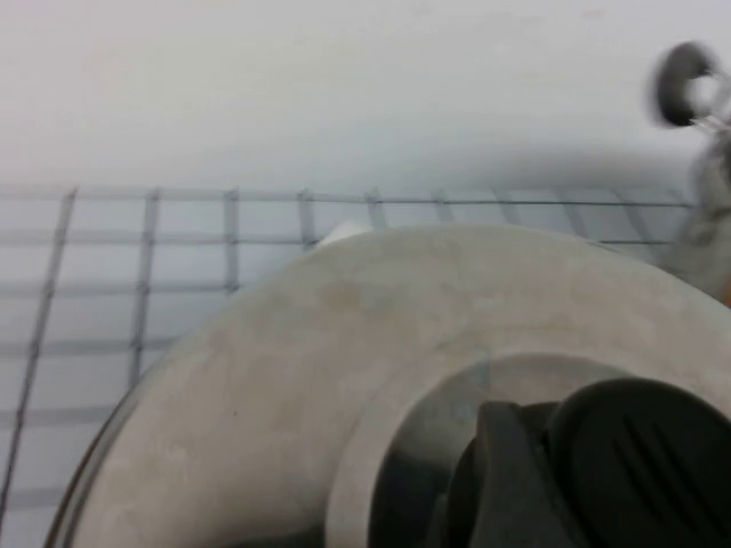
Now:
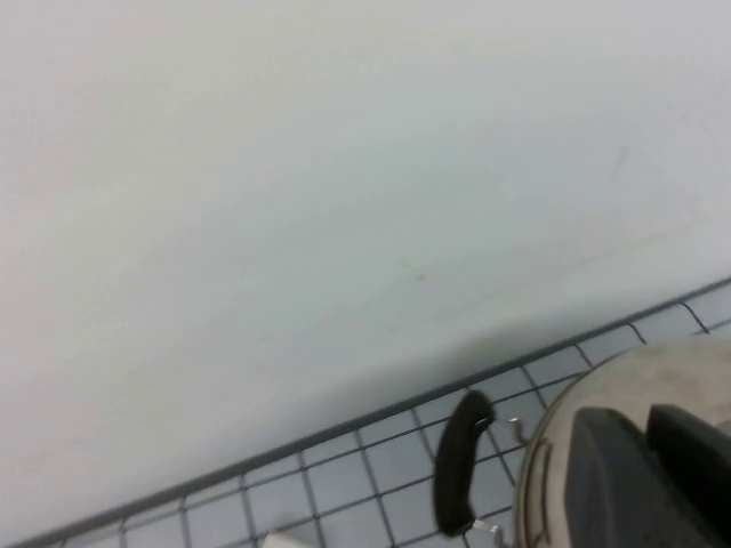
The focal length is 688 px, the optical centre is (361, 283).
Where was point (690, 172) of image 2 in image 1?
out of view
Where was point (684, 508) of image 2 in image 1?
on the gripper
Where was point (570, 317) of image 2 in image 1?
[647, 172]
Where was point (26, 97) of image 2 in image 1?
out of view
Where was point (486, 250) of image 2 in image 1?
[625, 25]
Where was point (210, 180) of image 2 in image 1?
out of view
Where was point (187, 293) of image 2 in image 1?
out of view
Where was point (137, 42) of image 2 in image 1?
out of view
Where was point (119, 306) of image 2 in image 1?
out of view
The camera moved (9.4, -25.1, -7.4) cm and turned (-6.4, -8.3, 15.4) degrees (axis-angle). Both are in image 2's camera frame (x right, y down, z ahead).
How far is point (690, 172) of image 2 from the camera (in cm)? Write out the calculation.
In image 1: out of view, so can't triangulate
Depth ≈ 50.6 cm
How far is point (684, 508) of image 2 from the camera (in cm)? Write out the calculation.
In image 1: it moves with the camera, so can't triangulate
Depth ≈ 8.0 cm
